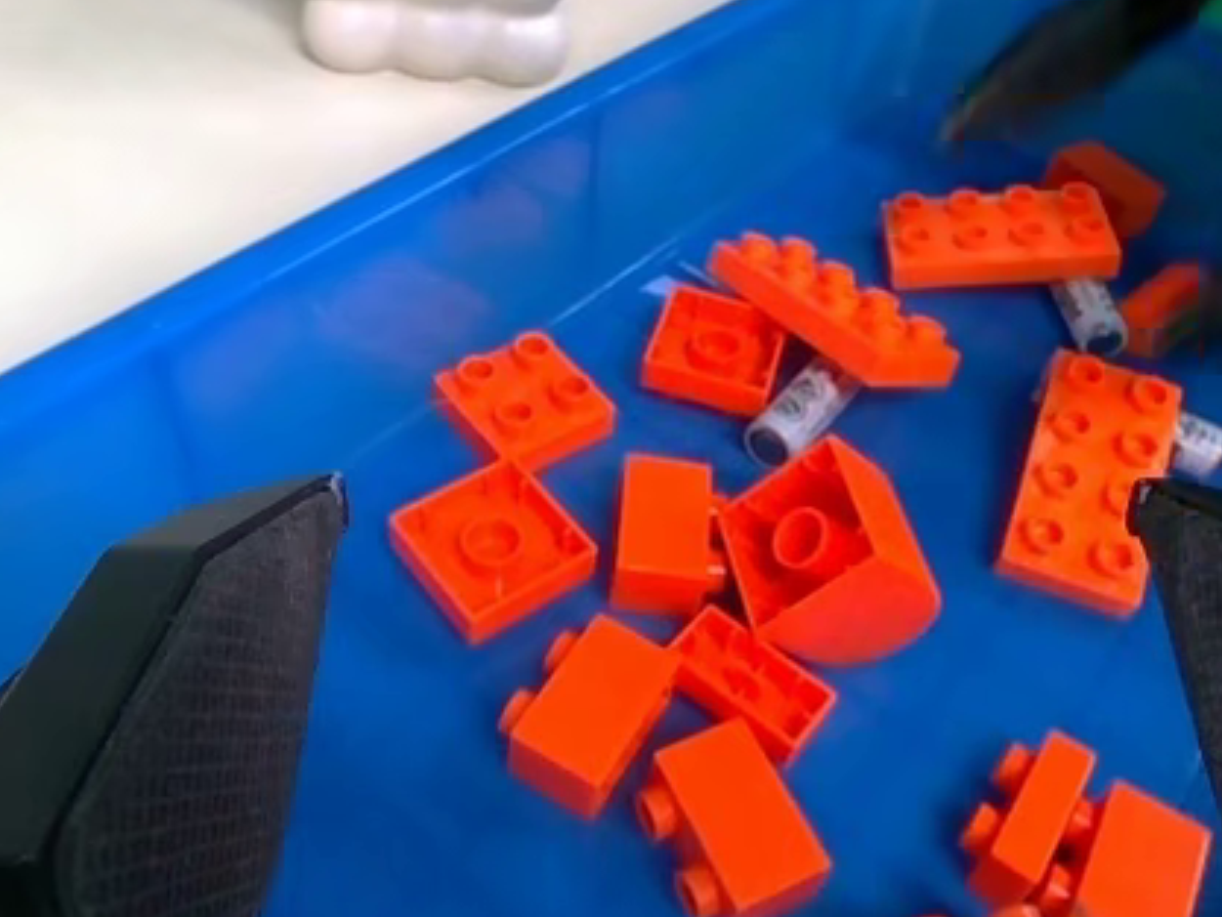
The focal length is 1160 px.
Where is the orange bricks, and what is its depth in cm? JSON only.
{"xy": [1076, 467], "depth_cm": 25.6}
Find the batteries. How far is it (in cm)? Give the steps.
Location: (804, 414)
Endpoints: (756, 457), (836, 376)
Apparent size = √((836 − 756)² + (457 − 376)²) = 114 px
Physical size ≈ 2.7 cm
Depth = focal length × physical size ÷ apparent size = 1160 × 2.7 ÷ 114 = 27.5 cm
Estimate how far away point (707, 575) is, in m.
0.23
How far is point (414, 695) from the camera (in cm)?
21.5
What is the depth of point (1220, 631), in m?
0.09
